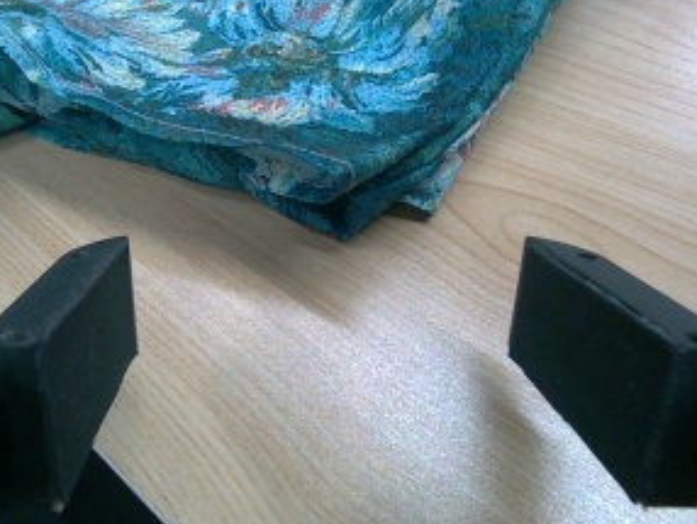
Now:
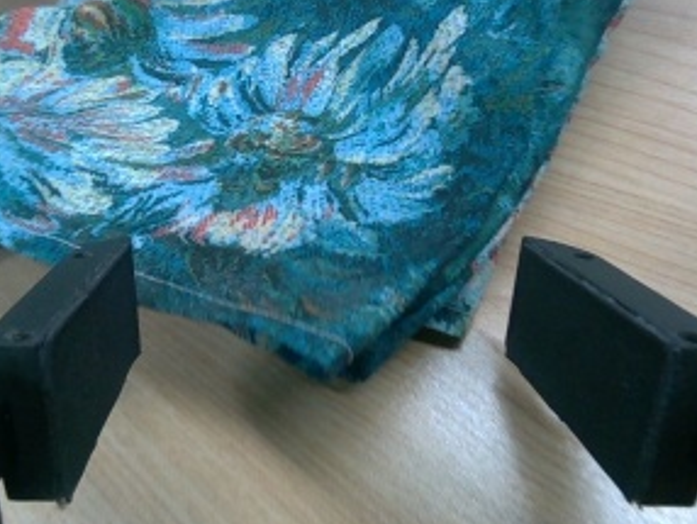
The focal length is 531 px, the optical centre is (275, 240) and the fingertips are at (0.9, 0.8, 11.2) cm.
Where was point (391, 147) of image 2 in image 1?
[386, 62]
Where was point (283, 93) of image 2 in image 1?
[294, 17]
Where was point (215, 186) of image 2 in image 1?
[234, 82]
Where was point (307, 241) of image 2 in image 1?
[314, 120]
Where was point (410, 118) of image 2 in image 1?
[405, 38]
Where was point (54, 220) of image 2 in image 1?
[98, 87]
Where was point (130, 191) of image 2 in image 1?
[161, 78]
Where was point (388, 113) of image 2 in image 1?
[386, 36]
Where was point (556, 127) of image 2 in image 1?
[521, 53]
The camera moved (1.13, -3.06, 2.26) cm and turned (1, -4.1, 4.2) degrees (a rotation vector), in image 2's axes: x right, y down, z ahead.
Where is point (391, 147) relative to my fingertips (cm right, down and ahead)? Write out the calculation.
Match in image 1: (386, 62)
Lens distortion: small
Without the rotation = (386, 62) rotated by (-1, 4.1, -4.2) degrees = (412, 60)
Disparity in y = 60 - 147 = -87 px
Pixels from centre = 60 - 240 = -180 px
Depth = (focal length × move down - pixels from centre × move ahead) / disparity = (531 × (-3.06) - (-180) × 2.26) / (-87) = (-1624.86 - (-406.8)) / (-87) = -1218.06 / (-87) = 14.0 cm
Right of the camera = (x - centre x) × depth / focal length = (391 - 275) × 14.0 / 531 = 3.1 cm
Down from the camera = (y - centre y) × depth / focal length = (147 - 240) × 14.0 / 531 = -2.5 cm
Offset = (right, down, depth) - fingertips = (3.1, -2.5, 14.0) - (0.9, 0.8, 11.2) = (2.2, -3.3, 2.8) cm
Between the fingers? no
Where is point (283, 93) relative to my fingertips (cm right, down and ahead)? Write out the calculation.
Match in image 1: (294, 17)
Lens distortion: small
Without the rotation = (294, 17) rotated by (-1, 4.1, -4.2) degrees = (316, 25)
Disparity in y = 25 - 93 = -68 px
Pixels from centre = 25 - 240 = -215 px
Depth = (focal length × move down - pixels from centre × move ahead) / disparity = (531 × (-3.06) - (-215) × 2.26) / (-68) = (-1624.86 - (-485.9)) / (-68) = -1138.96 / (-68) = 16.7 cm
Right of the camera = (x - centre x) × depth / focal length = (283 - 275) × 16.7 / 531 = 0.3 cm
Down from the camera = (y - centre y) × depth / focal length = (93 - 240) × 16.7 / 531 = -4.6 cm
Offset = (right, down, depth) - fingertips = (0.3, -4.6, 16.7) - (0.9, 0.8, 11.2) = (-0.6, -5.4, 5.5) cm
Between the fingers? no
